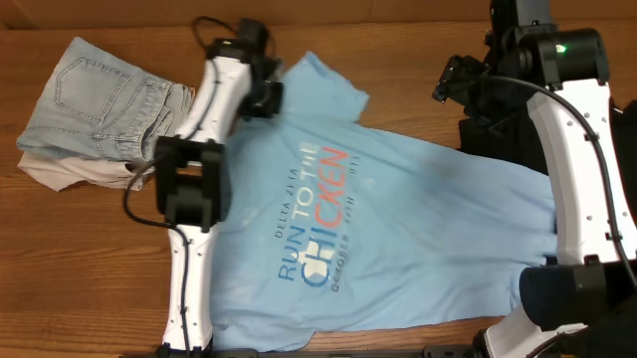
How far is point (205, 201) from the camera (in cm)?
62.5
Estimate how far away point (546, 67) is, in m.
0.452
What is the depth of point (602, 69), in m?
0.452
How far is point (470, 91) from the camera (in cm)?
62.7
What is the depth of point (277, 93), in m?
0.901
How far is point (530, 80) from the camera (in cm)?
47.6
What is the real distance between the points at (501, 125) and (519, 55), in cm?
20.9
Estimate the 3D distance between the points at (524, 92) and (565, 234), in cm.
15.5
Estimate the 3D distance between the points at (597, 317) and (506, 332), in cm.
17.0
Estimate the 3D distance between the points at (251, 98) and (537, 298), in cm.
58.6
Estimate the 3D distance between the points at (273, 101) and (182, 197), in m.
0.339
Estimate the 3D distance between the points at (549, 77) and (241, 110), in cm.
59.6
